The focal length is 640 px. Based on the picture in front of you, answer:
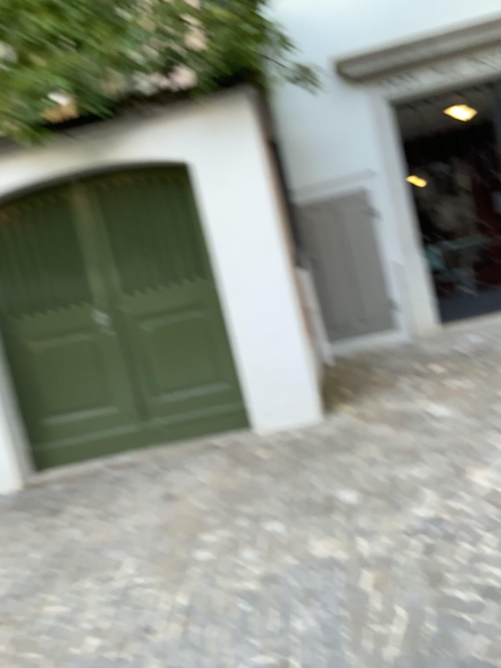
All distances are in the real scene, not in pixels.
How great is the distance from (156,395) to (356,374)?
1418 millimetres

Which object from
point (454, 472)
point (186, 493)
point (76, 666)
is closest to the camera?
point (76, 666)

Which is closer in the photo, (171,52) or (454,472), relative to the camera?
(454,472)

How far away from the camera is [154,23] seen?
11.9ft

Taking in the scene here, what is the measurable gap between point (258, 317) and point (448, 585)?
2.22 m

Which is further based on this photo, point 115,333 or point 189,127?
point 115,333

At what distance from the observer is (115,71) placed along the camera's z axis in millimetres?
3809

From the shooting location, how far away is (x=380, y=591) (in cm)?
218

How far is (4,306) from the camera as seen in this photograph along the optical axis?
4387mm

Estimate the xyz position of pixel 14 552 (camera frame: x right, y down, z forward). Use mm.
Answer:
(-1175, 1088, 3207)

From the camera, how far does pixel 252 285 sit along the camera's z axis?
402 cm

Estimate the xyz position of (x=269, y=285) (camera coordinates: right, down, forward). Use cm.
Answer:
(12, -30, 402)

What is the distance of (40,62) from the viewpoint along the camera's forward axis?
3725 mm

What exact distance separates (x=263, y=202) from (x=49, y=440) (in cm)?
219

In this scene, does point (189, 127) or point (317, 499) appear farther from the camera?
point (189, 127)

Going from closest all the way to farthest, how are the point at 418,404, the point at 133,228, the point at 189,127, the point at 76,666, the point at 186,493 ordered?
the point at 76,666, the point at 186,493, the point at 418,404, the point at 189,127, the point at 133,228

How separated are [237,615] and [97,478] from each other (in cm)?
192

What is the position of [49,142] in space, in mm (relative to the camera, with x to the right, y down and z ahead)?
(-1247, -1190, 4005)

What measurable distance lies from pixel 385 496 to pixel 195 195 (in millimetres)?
2218

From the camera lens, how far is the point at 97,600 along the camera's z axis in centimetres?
257

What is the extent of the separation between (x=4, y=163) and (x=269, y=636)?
3.24 metres

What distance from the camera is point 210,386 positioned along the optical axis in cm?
433

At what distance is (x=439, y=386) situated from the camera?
153 inches
